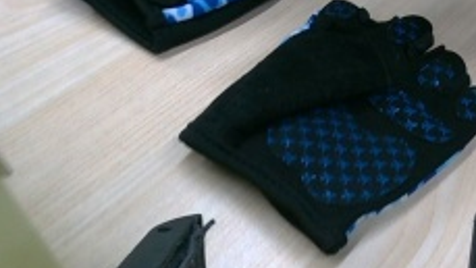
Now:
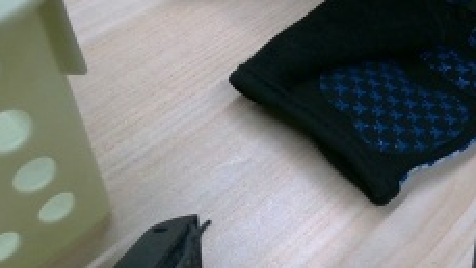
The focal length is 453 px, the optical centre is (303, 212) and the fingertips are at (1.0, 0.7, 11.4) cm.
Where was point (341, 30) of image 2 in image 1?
[288, 82]
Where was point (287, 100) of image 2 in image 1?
[235, 158]
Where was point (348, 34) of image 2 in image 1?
[294, 86]
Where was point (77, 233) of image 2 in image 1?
out of view
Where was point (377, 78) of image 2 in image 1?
[326, 127]
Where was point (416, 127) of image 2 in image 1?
[363, 176]
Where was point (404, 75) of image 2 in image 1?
[352, 121]
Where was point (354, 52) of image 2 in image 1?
[301, 104]
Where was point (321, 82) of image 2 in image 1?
[268, 135]
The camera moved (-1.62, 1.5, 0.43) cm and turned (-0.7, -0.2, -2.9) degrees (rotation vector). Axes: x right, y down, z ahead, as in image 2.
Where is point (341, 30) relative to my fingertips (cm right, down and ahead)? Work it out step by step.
In image 1: (288, 82)
Lens distortion: small
Without the rotation = (288, 82) rotated by (0.7, 0.2, 2.9) degrees = (296, 75)
Shift in x = 296 - 341 = -45 px
Pixels from centre = 296 - 303 = -7 px
Depth = (focal length · move right - pixels from centre · move ahead) / shift = (453 · (-1.62) - (-7) · 0.43) / (-45) = (-733.86 - (-3.01)) / (-45) = -730.85 / (-45) = 16.2 cm
Right of the camera = (x - centre x) · depth / focal length = (341 - 303) · 16.2 / 453 = 1.4 cm
Down from the camera = (y - centre y) · depth / focal length = (30 - 212) · 16.2 / 453 = -6.5 cm
Offset = (right, down, depth) - fingertips = (1.4, -6.5, 16.2) - (1.0, 0.7, 11.4) = (0.4, -7.2, 4.8) cm
Between the fingers? no
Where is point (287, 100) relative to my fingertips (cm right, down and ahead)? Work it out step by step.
In image 1: (235, 158)
Lens distortion: small
Without the rotation = (235, 158) rotated by (0.7, 0.2, 2.9) degrees = (239, 149)
Shift in y = 149 - 100 = 49 px
Pixels from centre = 149 - 212 = -63 px
Depth = (focal length · move down - pixels from centre · move ahead) / shift = (453 · 1.5 - (-63) · 0.43) / 49 = (679.5 - (-27.09)) / 49 = 706.59 / 49 = 14.4 cm
Right of the camera = (x - centre x) · depth / focal length = (287 - 303) · 14.4 / 453 = -0.5 cm
Down from the camera = (y - centre y) · depth / focal length = (100 - 212) · 14.4 / 453 = -3.6 cm
Offset = (right, down, depth) - fingertips = (-0.5, -3.6, 14.4) - (1.0, 0.7, 11.4) = (-1.5, -4.3, 3.0) cm
Between the fingers? no
